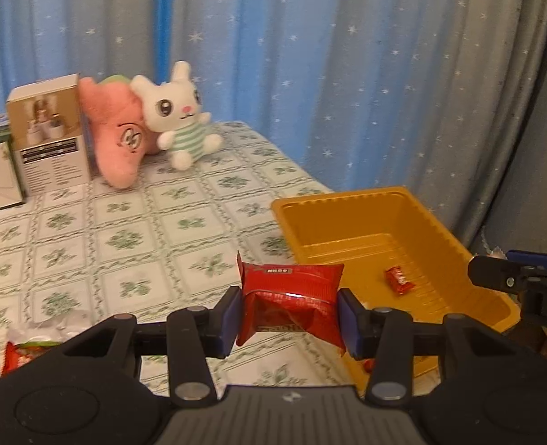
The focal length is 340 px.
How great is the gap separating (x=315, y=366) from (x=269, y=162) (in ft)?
1.37

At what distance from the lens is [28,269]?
0.36m

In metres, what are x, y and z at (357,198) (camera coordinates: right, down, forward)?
(0.116, -0.033, 0.454)

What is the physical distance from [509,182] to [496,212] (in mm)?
130

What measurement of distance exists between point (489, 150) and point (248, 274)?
4.001 feet

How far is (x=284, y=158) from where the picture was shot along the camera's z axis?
657mm

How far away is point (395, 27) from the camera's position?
2.575 ft

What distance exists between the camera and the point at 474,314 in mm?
339

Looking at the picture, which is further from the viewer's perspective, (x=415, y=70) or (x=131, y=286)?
(x=415, y=70)

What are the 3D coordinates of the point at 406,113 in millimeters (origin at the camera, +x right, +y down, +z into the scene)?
(428, -352, 986)

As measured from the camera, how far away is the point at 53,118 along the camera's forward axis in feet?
1.48

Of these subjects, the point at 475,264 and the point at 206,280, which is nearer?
the point at 475,264

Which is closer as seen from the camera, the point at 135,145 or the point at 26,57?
the point at 135,145

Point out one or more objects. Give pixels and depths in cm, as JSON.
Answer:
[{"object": "patterned tablecloth", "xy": [120, 240], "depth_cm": 43.2}, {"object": "white bunny", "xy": [181, 114], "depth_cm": 54.5}, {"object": "tan carton", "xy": [51, 136], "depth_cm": 46.6}, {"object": "red snack packet", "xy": [291, 303], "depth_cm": 13.6}, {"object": "pink plush", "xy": [120, 145], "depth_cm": 53.0}, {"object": "orange tray", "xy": [345, 204], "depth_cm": 45.0}]

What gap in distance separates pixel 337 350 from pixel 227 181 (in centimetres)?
35.1

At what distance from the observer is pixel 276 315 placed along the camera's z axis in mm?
138

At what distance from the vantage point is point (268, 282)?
0.477 ft

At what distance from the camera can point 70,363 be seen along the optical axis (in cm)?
6.4
